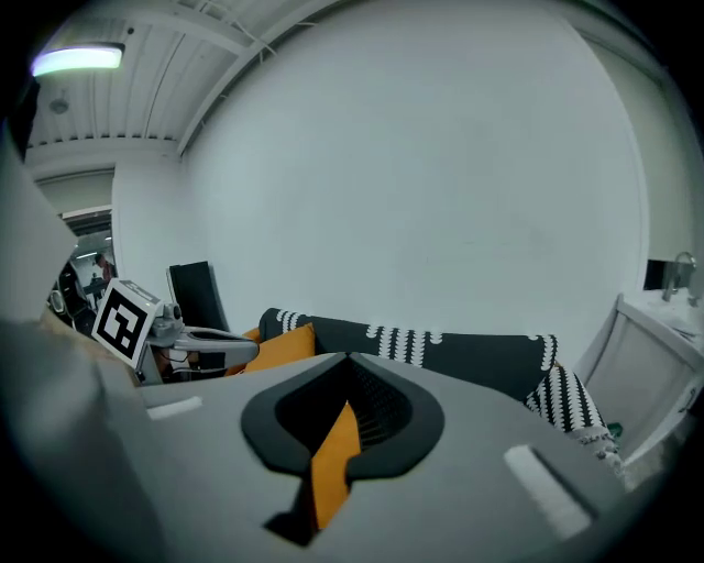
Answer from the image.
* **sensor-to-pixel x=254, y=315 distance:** 122.7 cm.
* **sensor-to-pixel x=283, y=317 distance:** 96.8 cm.
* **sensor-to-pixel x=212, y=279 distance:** 149.2 cm.
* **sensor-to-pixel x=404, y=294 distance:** 67.0 cm.
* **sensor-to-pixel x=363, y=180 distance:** 63.2 cm.
